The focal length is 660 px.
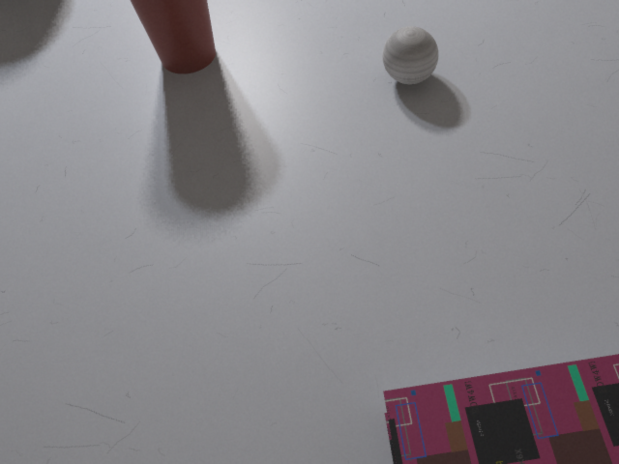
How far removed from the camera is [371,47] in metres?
0.542

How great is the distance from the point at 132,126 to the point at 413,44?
0.730ft

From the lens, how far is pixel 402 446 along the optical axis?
0.319m

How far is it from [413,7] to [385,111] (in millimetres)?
129

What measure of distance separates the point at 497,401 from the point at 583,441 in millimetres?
44

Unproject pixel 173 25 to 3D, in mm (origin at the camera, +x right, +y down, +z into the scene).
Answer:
(-102, -156, 504)

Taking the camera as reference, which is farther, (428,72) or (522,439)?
(428,72)

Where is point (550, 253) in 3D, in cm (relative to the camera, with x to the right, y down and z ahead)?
(15.3, 1.4, 40.9)

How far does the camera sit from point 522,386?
329 millimetres

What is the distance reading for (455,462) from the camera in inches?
12.25

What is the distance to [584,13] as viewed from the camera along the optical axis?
54.0 cm

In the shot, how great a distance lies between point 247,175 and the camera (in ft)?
1.560

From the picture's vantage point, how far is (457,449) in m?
0.314

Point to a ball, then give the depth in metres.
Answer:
(410, 55), 0.479 metres

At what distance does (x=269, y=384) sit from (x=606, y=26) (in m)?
0.398

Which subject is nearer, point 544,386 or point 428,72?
point 544,386

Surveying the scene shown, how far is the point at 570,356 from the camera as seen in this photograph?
1.208 ft
